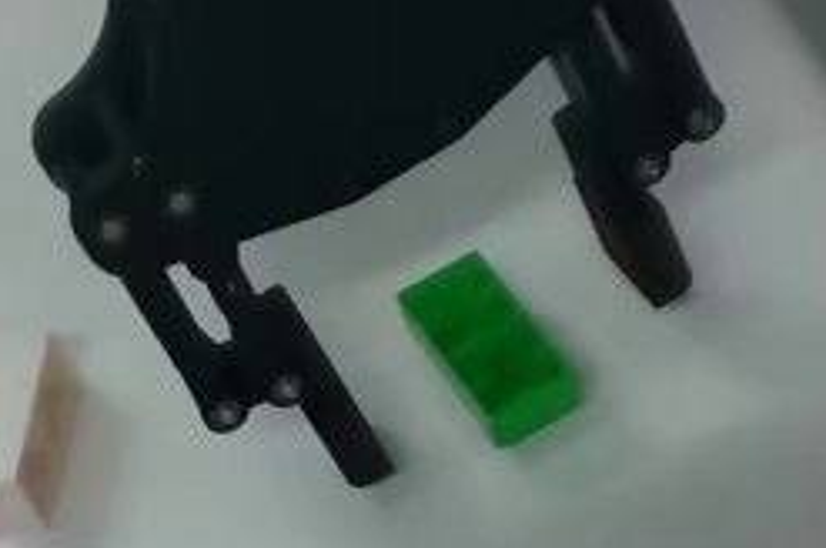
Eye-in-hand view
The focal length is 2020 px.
(1) How wide is the green block where the fingers would close on it, in inches? Tell me briefly.
Solution: Something like 0.6 inches.
(2) How far does the green block extend at its longest, in inches? Tell me briefly.
Solution: About 1.3 inches, I think.
